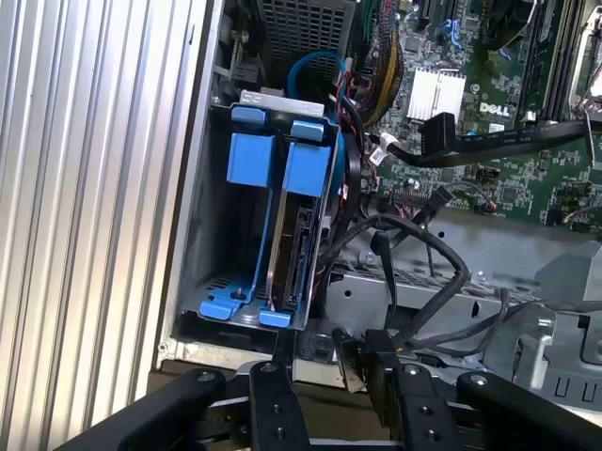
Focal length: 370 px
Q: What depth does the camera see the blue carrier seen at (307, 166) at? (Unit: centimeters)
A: Around 19.3 cm
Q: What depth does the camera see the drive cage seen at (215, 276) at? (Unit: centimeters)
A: Around 27.9 cm
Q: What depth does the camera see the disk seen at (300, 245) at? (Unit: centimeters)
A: Around 20.2 cm
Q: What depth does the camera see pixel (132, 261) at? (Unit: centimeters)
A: Around 35.7 cm
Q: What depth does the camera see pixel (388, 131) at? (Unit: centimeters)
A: Around 32.6 cm
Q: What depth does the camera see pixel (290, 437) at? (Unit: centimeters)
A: Around 7.7 cm
